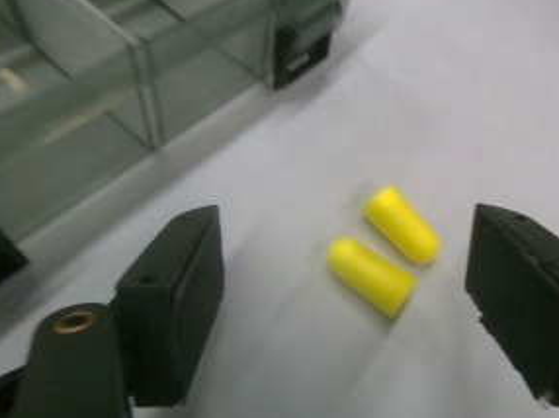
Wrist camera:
Along its longest axis, the yellow foam earplug seen at 362,268 measures 2.4 cm.
For the yellow foam earplug seen at 362,268, the width is 1.1 cm.
